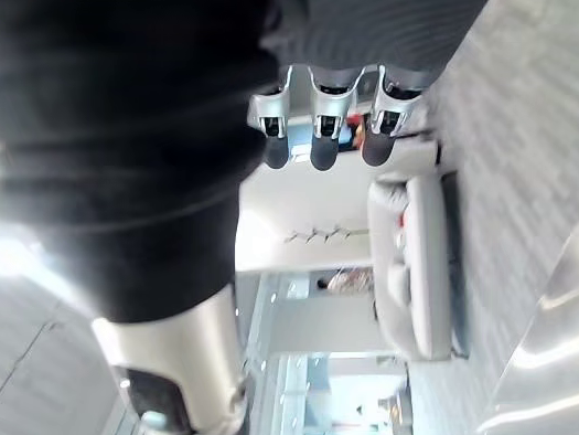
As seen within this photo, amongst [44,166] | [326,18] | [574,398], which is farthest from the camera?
[574,398]

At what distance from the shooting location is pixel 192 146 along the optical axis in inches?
3.01

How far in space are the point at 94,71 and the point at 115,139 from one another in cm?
1.3

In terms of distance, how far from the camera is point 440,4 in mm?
89

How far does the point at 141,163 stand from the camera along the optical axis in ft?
0.23

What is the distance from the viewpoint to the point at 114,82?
6.4 cm

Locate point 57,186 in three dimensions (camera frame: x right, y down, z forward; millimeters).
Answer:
(-49, -7, 70)

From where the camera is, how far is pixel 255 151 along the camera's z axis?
0.08 meters

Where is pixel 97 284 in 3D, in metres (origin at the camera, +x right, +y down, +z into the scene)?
(-0.050, 0.017, 0.086)

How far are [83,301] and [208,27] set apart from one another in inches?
3.03

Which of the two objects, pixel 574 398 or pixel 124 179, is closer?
pixel 124 179

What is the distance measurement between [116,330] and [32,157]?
5.5 centimetres

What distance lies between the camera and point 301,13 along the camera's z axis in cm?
8.3

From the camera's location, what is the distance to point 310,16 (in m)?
0.09

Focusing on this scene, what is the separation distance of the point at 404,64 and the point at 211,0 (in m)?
0.06

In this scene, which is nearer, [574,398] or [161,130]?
[161,130]

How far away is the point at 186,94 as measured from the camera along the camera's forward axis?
7.0 cm

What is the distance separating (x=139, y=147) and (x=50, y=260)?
0.155 feet

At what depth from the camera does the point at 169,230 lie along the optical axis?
0.268 feet

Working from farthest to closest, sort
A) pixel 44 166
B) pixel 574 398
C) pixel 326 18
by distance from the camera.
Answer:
pixel 574 398, pixel 326 18, pixel 44 166

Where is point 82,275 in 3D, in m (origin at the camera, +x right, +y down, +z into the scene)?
(-0.053, 0.015, 0.084)

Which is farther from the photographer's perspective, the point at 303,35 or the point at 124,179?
the point at 303,35

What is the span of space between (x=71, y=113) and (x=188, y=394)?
0.09 meters
